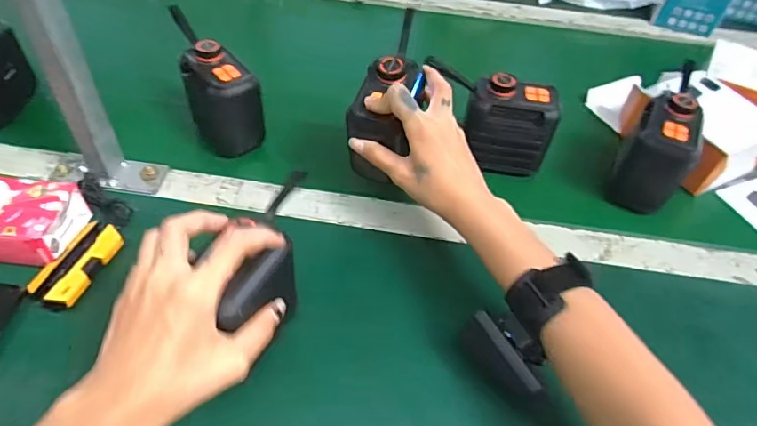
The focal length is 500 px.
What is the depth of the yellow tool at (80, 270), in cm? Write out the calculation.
Edges: (115, 226), (43, 304)
Physical size across the view ≈ 8.8 cm
Apparent size = sqrt((115 - 43)^2 + (304 - 226)^2) = 106 px
Distance = focal length * physical size / apparent size = 500 * 8.8 / 106 = 41.5 cm
